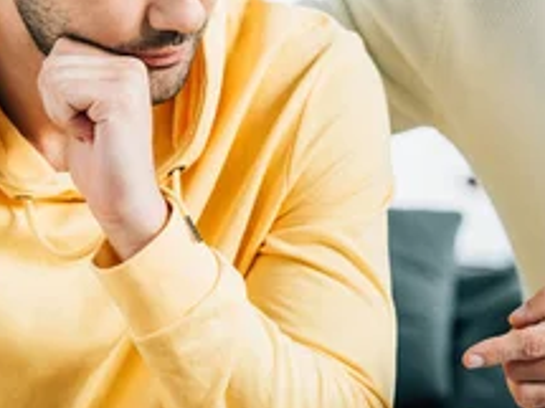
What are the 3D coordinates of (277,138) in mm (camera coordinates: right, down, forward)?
(5, -60, 1899)

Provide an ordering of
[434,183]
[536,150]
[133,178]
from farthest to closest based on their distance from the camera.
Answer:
1. [434,183]
2. [536,150]
3. [133,178]

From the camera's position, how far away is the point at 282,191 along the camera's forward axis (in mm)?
1909

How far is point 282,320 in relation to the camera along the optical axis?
6.00 ft

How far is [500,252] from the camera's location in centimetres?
484

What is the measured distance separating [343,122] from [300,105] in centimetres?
5

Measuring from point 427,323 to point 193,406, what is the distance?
4.90 feet

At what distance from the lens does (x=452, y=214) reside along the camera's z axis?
11.2 feet

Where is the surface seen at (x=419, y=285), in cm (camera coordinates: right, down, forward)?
(23, 13, 322)

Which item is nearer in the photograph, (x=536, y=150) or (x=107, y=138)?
(x=107, y=138)

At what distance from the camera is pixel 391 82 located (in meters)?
2.42

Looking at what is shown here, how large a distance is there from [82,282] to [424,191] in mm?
3030

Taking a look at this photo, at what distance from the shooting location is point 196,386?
5.50 ft

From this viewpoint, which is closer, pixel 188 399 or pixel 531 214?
pixel 188 399

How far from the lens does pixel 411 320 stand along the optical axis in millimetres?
3153

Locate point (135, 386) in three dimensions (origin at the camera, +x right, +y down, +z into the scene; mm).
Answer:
(-121, 161, 1844)

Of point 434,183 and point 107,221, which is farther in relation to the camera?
point 434,183

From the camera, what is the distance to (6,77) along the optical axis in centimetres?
188

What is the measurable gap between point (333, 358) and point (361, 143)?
0.77 ft

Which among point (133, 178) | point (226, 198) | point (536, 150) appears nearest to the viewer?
point (133, 178)

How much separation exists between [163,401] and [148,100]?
0.27 metres

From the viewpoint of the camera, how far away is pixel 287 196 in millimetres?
1918

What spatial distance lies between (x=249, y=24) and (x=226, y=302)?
0.40 meters
